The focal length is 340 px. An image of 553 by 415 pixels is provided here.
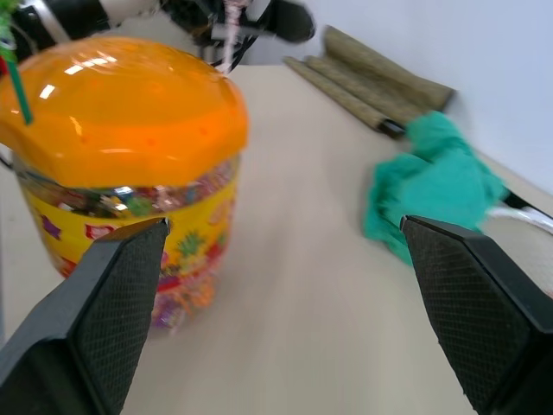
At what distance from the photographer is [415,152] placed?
1.763ft

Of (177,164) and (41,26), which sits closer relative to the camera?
(177,164)

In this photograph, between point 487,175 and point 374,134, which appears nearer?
point 487,175

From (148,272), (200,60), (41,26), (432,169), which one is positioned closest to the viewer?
(148,272)

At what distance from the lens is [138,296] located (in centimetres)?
7.8

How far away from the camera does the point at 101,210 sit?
18.7 centimetres

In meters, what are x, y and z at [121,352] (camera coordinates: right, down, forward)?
(-0.030, 0.029, 0.068)

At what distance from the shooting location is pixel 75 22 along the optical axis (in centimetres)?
32.5

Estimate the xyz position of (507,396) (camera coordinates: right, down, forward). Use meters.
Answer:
(0.043, 0.034, 0.061)

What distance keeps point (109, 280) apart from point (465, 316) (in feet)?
0.240

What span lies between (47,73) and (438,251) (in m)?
0.199

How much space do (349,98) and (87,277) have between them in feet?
2.327

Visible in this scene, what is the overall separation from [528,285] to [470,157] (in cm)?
42.4

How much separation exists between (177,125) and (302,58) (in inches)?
39.16

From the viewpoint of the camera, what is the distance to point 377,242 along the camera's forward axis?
0.424 metres

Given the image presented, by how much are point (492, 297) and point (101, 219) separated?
0.186m

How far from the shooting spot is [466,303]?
0.232ft

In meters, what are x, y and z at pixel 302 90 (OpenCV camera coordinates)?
(0.076, -0.262, 0.755)

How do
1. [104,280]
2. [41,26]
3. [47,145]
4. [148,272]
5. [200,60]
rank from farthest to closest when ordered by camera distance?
[41,26] → [200,60] → [47,145] → [148,272] → [104,280]

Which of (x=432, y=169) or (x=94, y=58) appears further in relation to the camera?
(x=432, y=169)

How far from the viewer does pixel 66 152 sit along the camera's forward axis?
0.525 feet

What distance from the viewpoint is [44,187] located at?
18.1cm

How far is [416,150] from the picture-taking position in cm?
53.7
